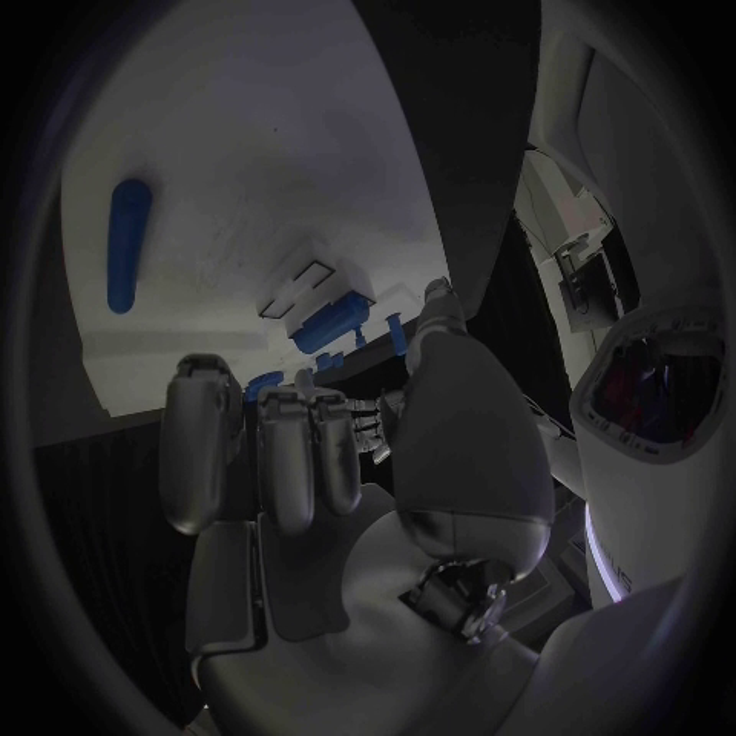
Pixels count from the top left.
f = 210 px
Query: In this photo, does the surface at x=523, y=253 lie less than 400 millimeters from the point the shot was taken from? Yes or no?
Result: No.
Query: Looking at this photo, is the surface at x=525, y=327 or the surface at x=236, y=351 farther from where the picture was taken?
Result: The surface at x=525, y=327.
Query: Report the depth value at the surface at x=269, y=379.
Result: 310 millimeters.
